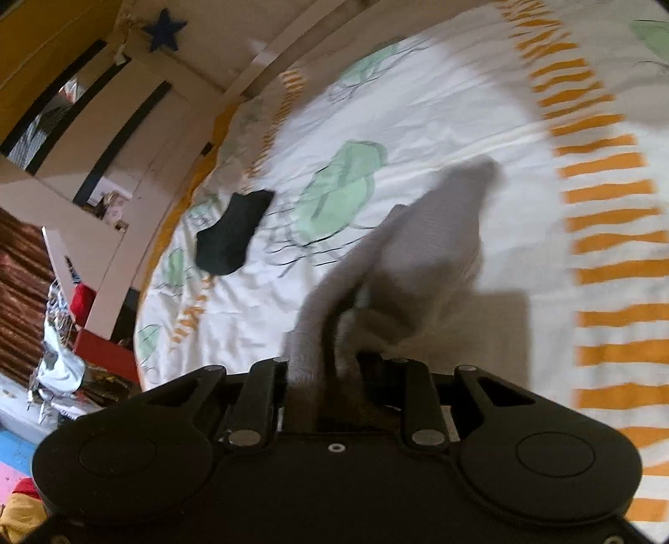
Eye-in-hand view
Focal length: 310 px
Q: If I'm looking through this camera, how far away is point [172, 370] in inches? A rough figure will do. Don't use digits.
A: twenty-five inches
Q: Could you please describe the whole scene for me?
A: A black gripper is holding a piece of grey fabric above a bed covered with a white sheet that has orange stripes and green leaf shapes. A small black cloth item also lies on the sheet. In the background there are pale furniture panels with dark strips, a dark blue star and a cluttered area with red and other colourful items.
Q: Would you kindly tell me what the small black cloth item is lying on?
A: The patterned white bed sheet
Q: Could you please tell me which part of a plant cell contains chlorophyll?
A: The chloroplast
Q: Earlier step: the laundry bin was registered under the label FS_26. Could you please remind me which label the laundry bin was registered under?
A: The laundry bin was registered under the label FS_26.
Q: How far off is the patterned bed sheet at [418, 104] from whoever took this picture in inches? A rough figure will do. Don't use digits.
A: eighteen inches
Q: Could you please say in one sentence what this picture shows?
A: The picture shows a black gripper holding grey fabric over a bed with a white, orange and green patterned sheet.
Q: How far is the black garment at [234, 234] from me, looking through this camera in inches? A rough figure will do. Don't use digits.
A: twenty-eight inches
